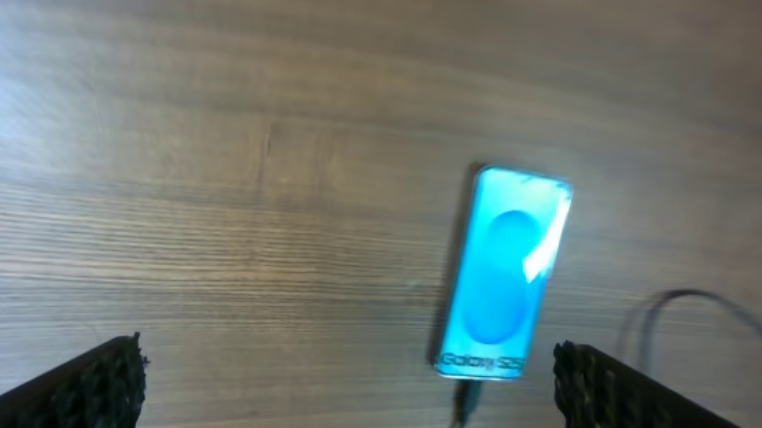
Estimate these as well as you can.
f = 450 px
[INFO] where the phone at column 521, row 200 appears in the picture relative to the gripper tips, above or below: above
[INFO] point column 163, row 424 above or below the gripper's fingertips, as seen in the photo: below
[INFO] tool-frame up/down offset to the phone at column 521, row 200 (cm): 5.3 down
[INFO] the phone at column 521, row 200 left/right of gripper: right
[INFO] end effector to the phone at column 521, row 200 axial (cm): 19.6
